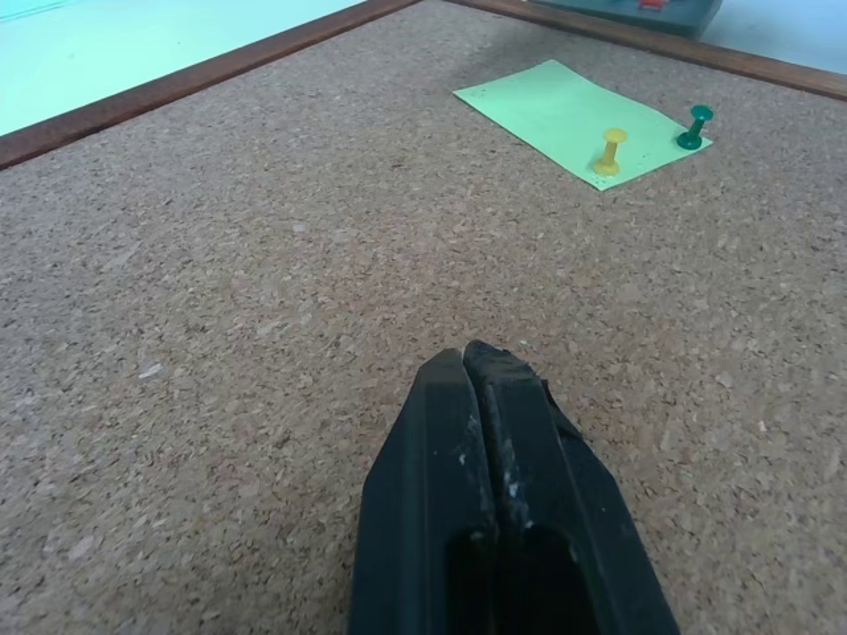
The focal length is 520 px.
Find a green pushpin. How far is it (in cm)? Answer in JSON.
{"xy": [695, 128], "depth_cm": 16.2}
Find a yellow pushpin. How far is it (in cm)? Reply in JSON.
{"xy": [609, 148], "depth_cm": 15.1}
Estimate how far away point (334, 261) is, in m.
0.130
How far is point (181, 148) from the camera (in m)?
0.166
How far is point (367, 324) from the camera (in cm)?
11.6
